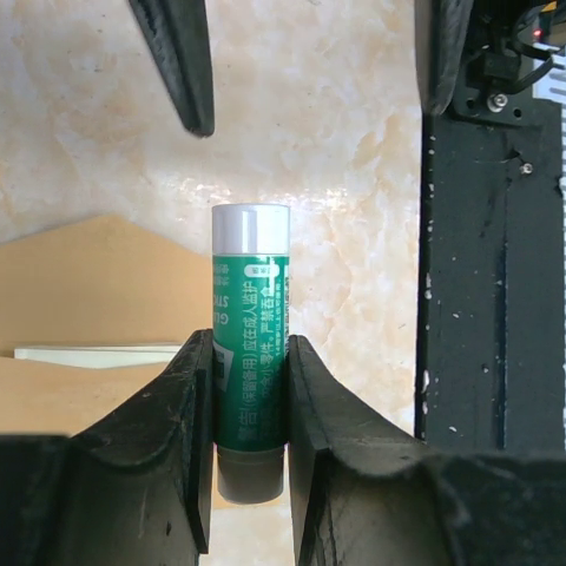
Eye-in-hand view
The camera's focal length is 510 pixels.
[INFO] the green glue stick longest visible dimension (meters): 0.073
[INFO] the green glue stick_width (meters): 0.017
